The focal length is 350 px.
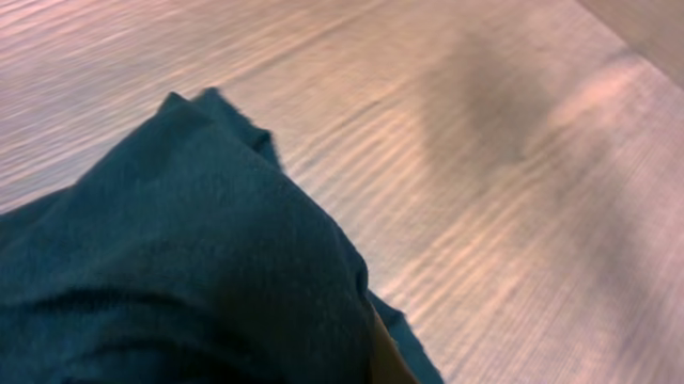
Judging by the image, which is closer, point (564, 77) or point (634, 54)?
point (564, 77)

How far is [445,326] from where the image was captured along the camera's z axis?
0.25m

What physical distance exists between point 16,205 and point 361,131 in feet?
0.80

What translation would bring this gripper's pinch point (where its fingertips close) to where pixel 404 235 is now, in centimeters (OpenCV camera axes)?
(4.8, -0.1, 17.1)

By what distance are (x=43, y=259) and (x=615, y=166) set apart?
0.46 meters

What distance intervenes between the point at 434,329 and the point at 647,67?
1.400 feet

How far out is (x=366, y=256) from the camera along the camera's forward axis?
0.25 meters

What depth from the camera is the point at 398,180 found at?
0.28 metres

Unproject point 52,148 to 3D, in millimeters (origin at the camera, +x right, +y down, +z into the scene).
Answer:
(-200, -30, 237)

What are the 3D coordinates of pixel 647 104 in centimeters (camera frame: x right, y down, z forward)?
(34.4, -10.1, 38.9)

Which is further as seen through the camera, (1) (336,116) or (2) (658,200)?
(2) (658,200)

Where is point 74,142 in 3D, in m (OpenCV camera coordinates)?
(-0.189, -0.036, 0.241)

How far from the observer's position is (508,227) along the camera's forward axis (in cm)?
28.9

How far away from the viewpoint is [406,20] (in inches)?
14.06

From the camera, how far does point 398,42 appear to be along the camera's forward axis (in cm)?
34.3

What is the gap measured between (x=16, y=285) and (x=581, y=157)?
0.44 m

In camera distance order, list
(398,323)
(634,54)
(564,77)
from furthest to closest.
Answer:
(634,54) > (564,77) > (398,323)

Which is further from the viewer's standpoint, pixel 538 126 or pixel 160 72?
pixel 538 126

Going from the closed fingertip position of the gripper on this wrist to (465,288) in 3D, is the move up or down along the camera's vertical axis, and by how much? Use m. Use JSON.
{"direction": "down", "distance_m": 0.038}

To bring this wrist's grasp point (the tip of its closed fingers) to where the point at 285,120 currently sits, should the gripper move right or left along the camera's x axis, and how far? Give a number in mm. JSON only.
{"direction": "left", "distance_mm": 46}

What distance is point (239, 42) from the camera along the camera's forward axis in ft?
0.99

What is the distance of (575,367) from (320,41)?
0.34m

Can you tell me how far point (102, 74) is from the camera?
0.870 ft

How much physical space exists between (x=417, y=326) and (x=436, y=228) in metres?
0.08

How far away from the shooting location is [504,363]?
9.68 inches

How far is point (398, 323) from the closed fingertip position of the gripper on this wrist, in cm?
16.1

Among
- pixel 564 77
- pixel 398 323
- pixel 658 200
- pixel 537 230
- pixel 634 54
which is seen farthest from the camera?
pixel 634 54
